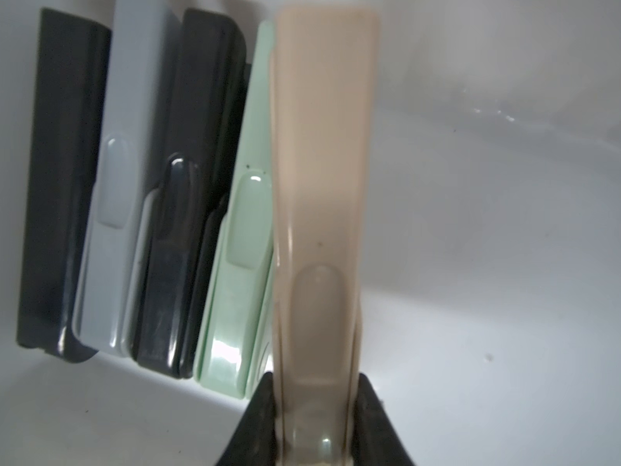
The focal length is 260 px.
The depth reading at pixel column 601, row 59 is 10.7 cm.
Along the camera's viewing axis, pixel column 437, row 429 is 13.5 cm out.
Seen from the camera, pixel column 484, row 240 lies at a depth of 12.2 cm.
